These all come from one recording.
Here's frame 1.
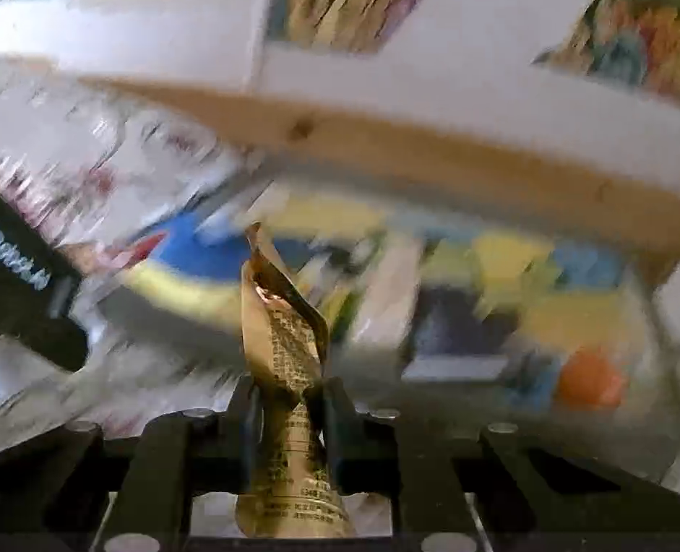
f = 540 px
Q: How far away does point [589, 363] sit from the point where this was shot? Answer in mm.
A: 247 millimeters
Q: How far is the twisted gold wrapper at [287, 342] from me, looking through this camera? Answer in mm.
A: 140 millimeters
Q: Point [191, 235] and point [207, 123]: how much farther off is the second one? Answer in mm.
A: 132 millimeters
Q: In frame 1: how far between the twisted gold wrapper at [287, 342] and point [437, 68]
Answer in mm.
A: 448 millimeters
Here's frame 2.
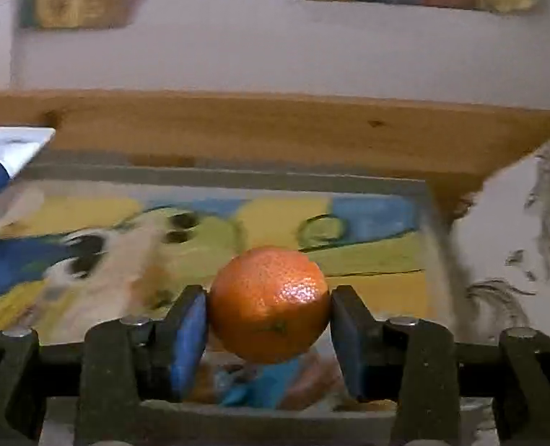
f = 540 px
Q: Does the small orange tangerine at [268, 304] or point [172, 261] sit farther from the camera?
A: point [172, 261]
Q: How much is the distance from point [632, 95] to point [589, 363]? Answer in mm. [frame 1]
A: 349 millimeters
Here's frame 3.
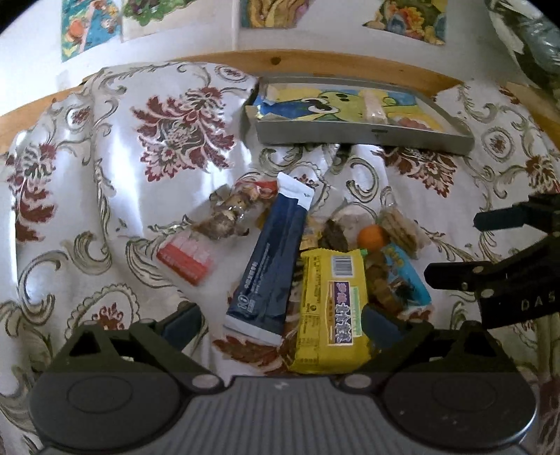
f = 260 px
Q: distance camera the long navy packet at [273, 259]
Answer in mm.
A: 209 millimeters
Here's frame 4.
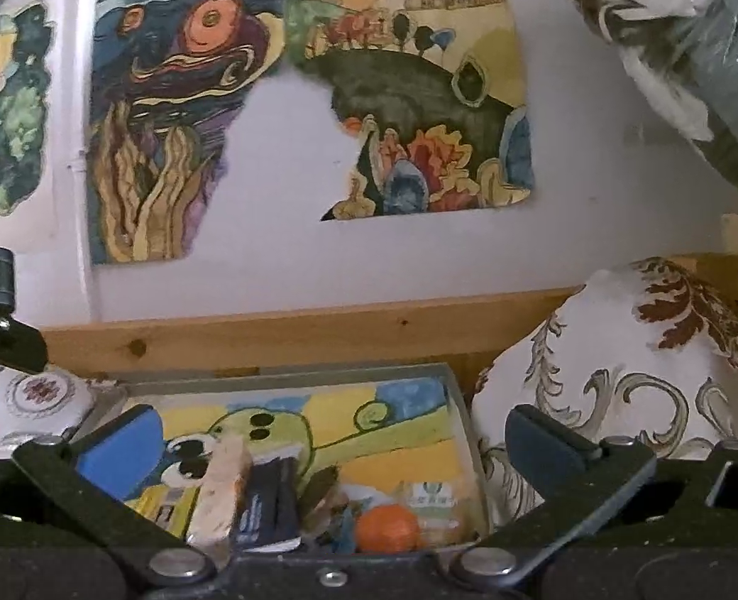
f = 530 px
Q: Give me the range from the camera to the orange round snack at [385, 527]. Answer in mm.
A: 286 millimeters
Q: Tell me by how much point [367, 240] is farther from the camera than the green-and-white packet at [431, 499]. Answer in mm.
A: 248 millimeters
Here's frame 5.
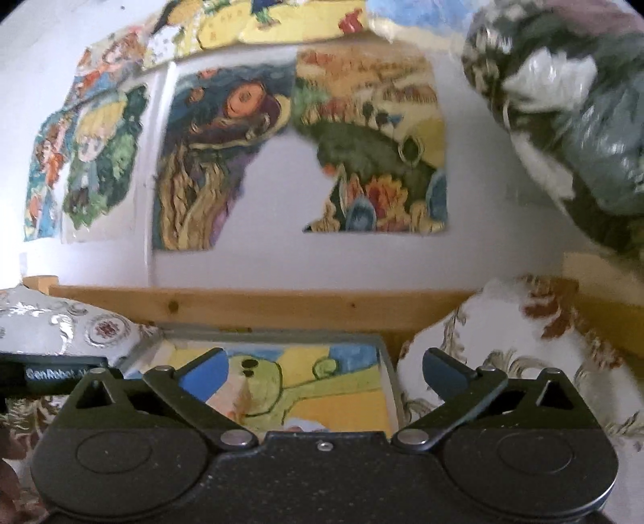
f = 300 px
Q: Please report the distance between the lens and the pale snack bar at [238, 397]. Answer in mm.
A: 292 millimeters
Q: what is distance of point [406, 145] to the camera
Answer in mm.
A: 453 millimeters
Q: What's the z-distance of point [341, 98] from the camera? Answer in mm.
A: 452 millimeters
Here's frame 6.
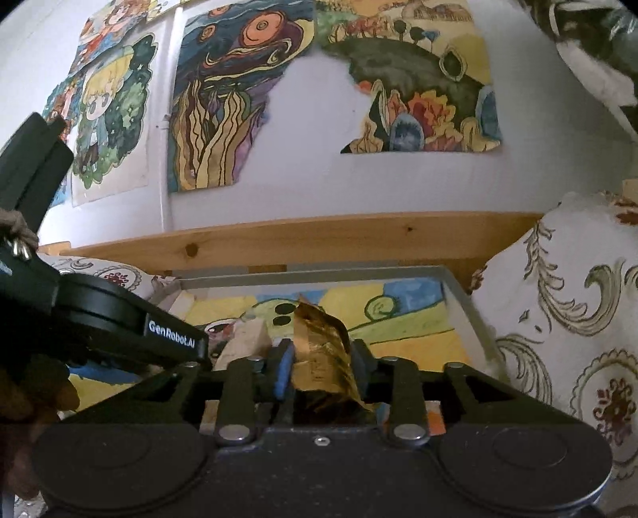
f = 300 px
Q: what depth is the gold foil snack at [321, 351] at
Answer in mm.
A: 132 millimeters
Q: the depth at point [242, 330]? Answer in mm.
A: 240 millimeters
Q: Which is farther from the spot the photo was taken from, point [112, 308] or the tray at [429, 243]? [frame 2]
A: the tray at [429, 243]
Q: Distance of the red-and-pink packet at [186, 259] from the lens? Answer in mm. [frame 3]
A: 210 millimeters
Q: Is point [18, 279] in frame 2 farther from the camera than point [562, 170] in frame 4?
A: no
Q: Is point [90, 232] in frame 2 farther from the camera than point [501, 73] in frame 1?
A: no
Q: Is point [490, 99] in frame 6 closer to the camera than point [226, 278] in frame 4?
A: yes
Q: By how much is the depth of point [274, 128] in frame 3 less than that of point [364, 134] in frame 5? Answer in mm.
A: 141 millimeters
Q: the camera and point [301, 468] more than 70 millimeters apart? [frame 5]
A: no
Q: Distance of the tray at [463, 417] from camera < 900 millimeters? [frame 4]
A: yes
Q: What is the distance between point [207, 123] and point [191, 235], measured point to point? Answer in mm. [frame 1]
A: 183 millimeters
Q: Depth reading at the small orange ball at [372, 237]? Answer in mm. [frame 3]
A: 237 millimeters
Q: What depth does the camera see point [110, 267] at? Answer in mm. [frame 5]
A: 503 millimeters
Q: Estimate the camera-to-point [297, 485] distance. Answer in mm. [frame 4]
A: 368 millimeters
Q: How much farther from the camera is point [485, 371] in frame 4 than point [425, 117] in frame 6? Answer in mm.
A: 116 millimeters
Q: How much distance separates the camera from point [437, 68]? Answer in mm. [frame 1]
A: 511 millimeters
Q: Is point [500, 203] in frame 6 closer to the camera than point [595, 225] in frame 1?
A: yes
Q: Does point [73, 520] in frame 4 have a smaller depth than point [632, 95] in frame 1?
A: yes
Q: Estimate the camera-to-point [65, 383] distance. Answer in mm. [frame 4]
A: 474 millimeters
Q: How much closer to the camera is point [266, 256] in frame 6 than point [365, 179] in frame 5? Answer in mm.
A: 104 millimeters
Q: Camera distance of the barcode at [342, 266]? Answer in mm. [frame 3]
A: 202 millimeters
